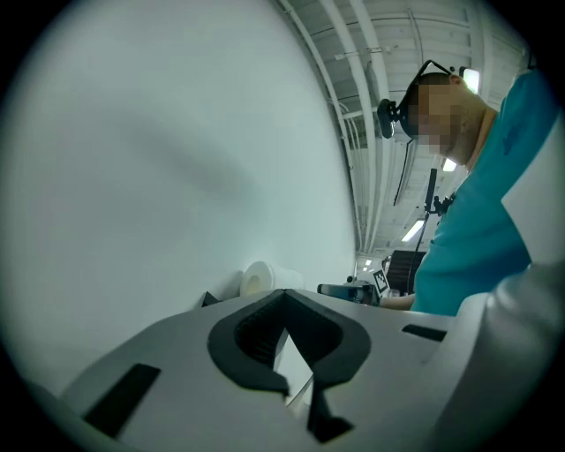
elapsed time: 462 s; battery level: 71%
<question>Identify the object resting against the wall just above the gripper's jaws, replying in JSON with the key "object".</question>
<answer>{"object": "white roll"}</answer>
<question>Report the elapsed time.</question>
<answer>462 s</answer>
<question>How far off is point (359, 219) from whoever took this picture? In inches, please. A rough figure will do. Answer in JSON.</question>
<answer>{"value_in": 98}</answer>
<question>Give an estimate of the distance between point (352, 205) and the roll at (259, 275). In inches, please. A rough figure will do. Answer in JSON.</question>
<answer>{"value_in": 89}</answer>
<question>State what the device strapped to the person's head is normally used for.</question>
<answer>It looks like a head-mounted camera or lamp, normally used for hands-free recording or lighting.</answer>
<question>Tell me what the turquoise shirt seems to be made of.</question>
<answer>It seems to be made of soft fabric.</answer>
